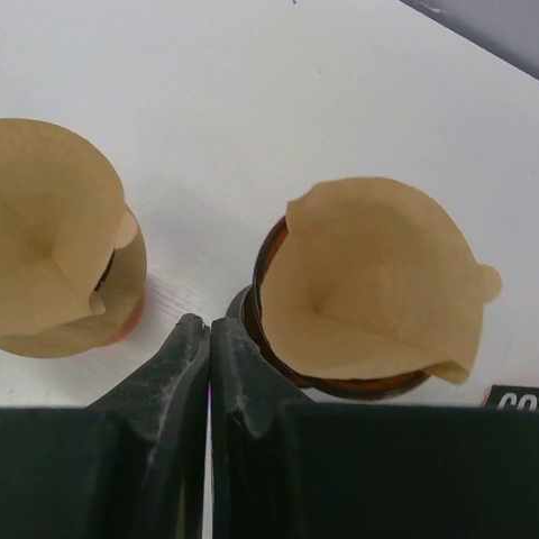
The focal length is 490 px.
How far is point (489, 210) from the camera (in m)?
0.49
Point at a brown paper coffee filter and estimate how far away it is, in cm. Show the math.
Location: (378, 286)
Edge pixels: (265, 275), (500, 282)
Size in the image = √((500 - 265)² + (282 - 275)²) = 235 px
Real size ≈ 10.7 cm
Distance = focal length × real size / size in the image = 490 × 10.7 / 235 = 22.3 cm
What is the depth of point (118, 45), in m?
0.50
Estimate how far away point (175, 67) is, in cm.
49.8
